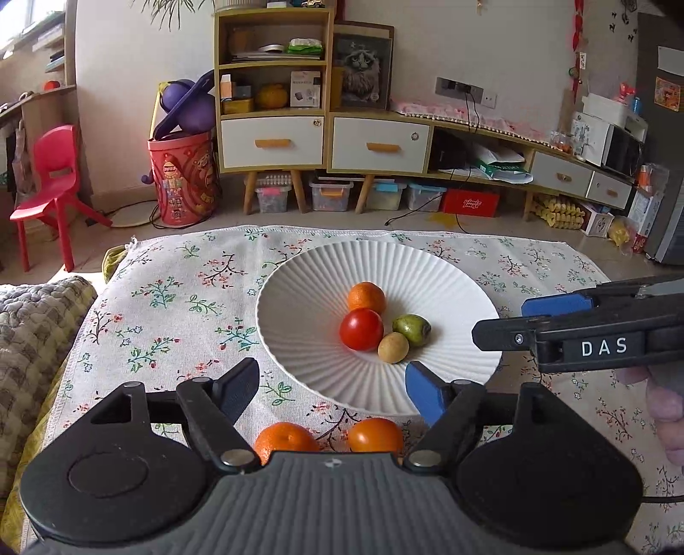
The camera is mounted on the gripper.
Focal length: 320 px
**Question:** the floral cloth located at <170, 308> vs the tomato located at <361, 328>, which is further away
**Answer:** The floral cloth sits farther back.

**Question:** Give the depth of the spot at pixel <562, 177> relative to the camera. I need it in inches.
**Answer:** It's about 46.3 inches away.

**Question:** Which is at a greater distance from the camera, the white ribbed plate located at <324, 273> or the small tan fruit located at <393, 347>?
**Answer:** The white ribbed plate, it's more distant.

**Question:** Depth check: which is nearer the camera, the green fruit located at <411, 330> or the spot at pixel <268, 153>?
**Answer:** It's the green fruit located at <411, 330>.

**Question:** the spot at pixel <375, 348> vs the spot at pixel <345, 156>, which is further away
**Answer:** The spot at pixel <345, 156> is more distant.

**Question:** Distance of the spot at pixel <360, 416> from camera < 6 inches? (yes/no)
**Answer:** No

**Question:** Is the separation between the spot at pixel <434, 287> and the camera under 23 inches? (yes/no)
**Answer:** Yes

